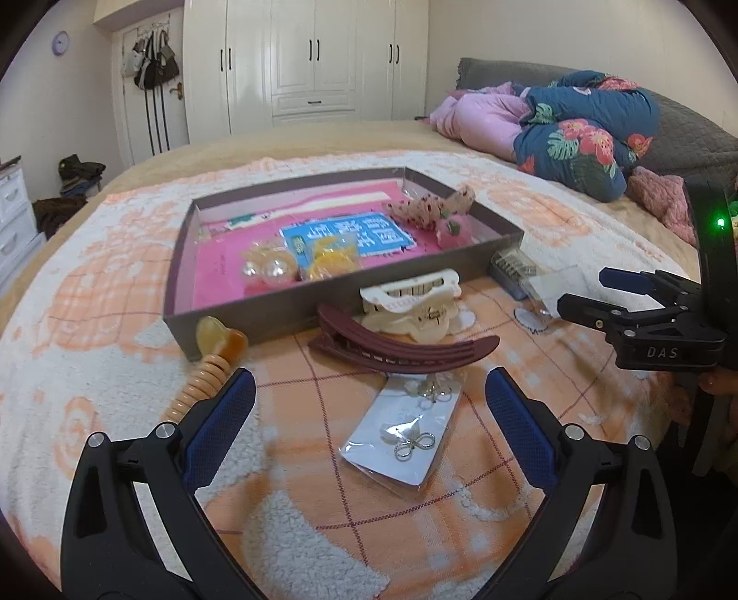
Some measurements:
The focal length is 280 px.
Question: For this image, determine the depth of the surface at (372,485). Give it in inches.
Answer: Close to 4.2 inches.

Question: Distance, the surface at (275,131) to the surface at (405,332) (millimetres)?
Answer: Best guess: 1346 millimetres.

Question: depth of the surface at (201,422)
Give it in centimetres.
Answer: I'd say 6.9 centimetres.

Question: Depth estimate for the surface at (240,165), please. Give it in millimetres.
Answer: Maybe 560 millimetres.

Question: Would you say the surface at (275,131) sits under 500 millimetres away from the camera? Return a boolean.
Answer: False

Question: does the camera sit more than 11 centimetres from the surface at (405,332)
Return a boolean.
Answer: True

